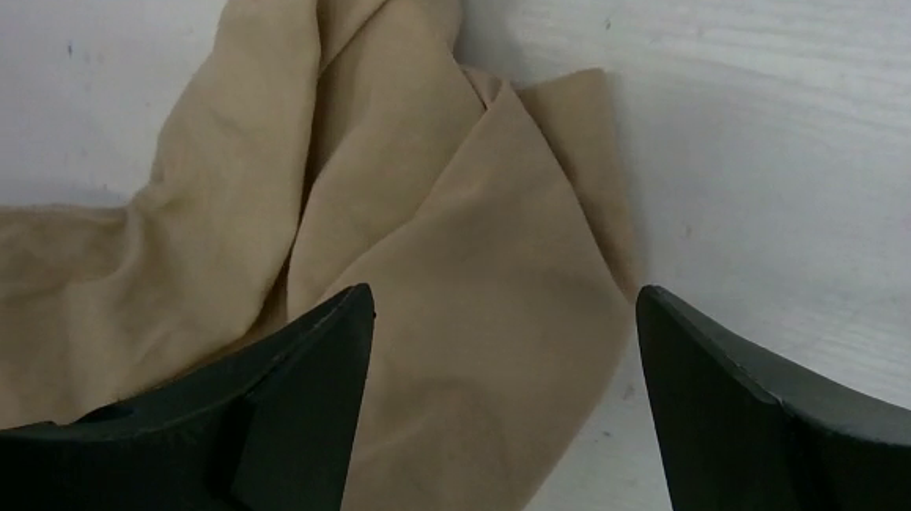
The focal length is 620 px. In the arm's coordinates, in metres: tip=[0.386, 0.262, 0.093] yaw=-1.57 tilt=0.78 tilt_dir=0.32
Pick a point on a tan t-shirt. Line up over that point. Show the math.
Tan t-shirt: at (402, 247)
Going straight down, the gripper lands at: (565, 250)
Error right in the image ~ -0.052 m
Error up in the image ~ 0.001 m
Image right, in the arm's axes = (cos(yaw), sin(yaw)) = (cos(-1.57), sin(-1.57)) = (0.001, -1.000)
Image up, in the arm's axes = (-sin(yaw), cos(yaw)) = (1.000, 0.001)
Move = error right * image right + error up * image up = -0.052 * (0.001, -1.000) + 0.001 * (1.000, 0.001) = (0.001, 0.052) m
Target = tip + move = (0.386, 0.262) + (0.001, 0.052) = (0.387, 0.314) m
Distance to move = sqrt(0.001**2 + 0.052**2) = 0.052 m
Lined up before the move (within 0.02 m)? 0.052 >= 0.02, so no
